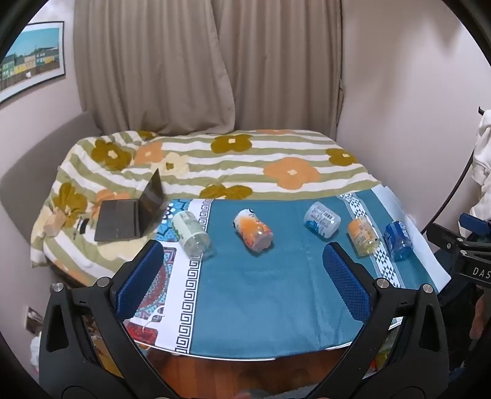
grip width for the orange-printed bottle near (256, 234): 5.4 cm
